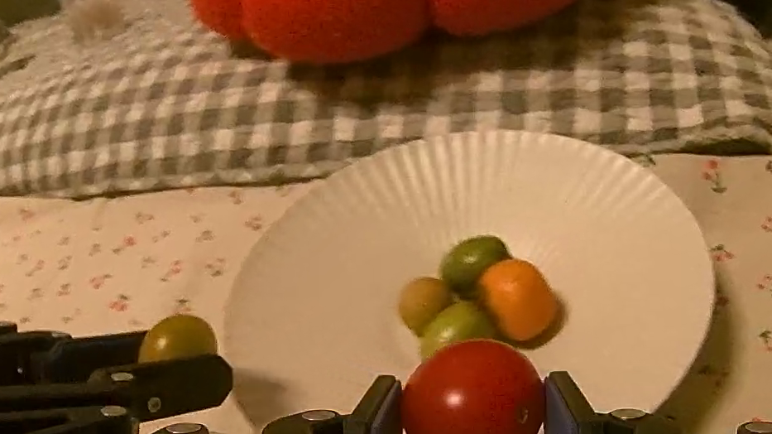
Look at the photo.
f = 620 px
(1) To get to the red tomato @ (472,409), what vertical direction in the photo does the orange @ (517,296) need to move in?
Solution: Down
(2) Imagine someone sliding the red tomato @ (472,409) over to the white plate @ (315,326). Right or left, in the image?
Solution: Left
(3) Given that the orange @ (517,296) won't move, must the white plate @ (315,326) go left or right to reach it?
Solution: Right
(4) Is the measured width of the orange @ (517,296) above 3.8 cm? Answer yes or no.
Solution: No
